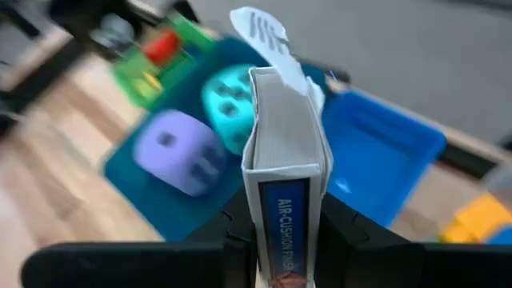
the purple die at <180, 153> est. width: 0.11 metres
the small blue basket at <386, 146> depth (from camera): 0.31 metres
